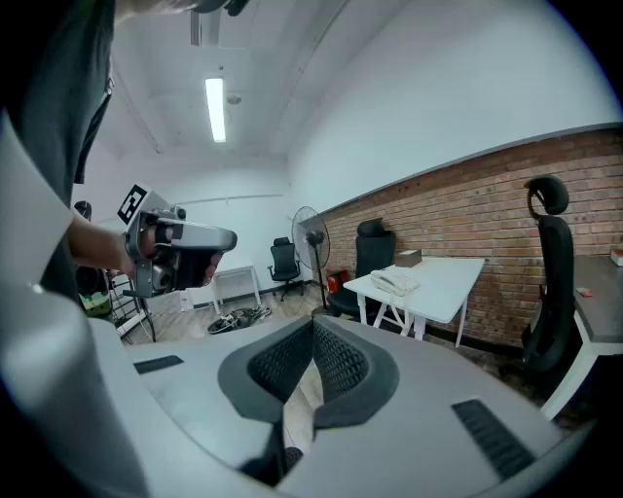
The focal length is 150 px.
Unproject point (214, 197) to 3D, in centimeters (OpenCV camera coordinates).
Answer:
(-209.9, -98.3, 272.2)

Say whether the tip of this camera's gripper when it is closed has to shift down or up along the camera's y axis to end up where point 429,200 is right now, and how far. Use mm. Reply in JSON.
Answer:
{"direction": "up", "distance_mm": 407}

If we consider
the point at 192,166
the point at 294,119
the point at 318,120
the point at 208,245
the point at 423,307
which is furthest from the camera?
the point at 192,166

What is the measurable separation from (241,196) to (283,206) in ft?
3.148

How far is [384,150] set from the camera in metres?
1.137

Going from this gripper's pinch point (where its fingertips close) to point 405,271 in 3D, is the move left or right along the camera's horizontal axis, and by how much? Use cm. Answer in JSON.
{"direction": "right", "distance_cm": 60.5}

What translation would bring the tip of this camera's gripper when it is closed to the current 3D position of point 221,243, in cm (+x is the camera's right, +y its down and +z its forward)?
(-11.0, -5.4, 6.3)

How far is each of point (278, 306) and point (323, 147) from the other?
263.1 centimetres

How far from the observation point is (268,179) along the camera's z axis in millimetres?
3204

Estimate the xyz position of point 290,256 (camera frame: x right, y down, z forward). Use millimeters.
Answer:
(-493, 251, 3085)

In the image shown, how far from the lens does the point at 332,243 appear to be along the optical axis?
7.981ft

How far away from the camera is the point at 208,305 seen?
2612 millimetres

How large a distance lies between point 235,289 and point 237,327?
129.6cm

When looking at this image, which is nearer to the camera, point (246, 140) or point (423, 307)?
point (423, 307)

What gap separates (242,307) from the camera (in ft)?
8.107

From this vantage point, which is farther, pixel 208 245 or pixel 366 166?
pixel 366 166

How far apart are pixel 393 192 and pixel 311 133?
70.73 inches

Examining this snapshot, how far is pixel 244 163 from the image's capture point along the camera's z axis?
297.6 cm

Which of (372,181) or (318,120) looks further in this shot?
(318,120)

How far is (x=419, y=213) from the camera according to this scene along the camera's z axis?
1109 millimetres

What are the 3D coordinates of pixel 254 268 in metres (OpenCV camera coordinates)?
(-1.277, 0.529, 3.038)

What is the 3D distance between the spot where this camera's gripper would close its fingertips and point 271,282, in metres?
3.301

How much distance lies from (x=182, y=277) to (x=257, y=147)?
361.7cm

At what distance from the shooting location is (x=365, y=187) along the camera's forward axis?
144.6 centimetres

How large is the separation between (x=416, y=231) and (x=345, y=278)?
1.210 metres

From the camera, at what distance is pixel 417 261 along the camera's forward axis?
97.2 centimetres

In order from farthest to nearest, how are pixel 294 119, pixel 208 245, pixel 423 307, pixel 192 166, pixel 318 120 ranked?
pixel 192 166, pixel 294 119, pixel 318 120, pixel 423 307, pixel 208 245
